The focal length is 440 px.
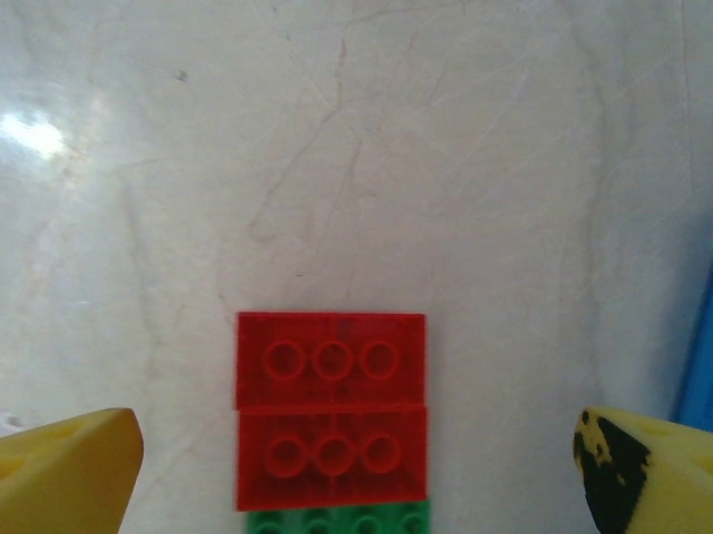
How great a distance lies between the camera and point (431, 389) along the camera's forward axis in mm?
173

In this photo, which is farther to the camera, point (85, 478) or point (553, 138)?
point (553, 138)

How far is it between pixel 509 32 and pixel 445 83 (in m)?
0.039

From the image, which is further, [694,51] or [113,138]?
[694,51]

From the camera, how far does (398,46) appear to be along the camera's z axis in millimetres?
178

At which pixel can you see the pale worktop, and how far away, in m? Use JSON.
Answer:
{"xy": [335, 146], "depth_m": 0.171}

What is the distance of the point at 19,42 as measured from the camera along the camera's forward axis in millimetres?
154

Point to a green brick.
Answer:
(335, 521)

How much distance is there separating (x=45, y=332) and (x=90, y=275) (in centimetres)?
2.5

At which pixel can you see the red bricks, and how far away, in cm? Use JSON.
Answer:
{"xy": [330, 406], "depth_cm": 14.3}

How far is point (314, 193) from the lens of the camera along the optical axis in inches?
6.65

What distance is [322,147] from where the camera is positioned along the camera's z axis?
17.0cm

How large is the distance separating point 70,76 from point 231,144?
6.1 centimetres

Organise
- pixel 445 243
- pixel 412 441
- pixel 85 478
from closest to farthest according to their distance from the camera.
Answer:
pixel 85 478 → pixel 412 441 → pixel 445 243

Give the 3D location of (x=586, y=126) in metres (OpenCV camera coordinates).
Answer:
(0.103, -0.062, 0.190)

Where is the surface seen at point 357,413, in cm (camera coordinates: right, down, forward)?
(0.2, 4.9, 14.7)

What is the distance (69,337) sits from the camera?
0.500 feet

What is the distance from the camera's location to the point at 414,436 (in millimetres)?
150

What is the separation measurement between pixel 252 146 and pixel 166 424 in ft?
0.351

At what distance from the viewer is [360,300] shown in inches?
6.69
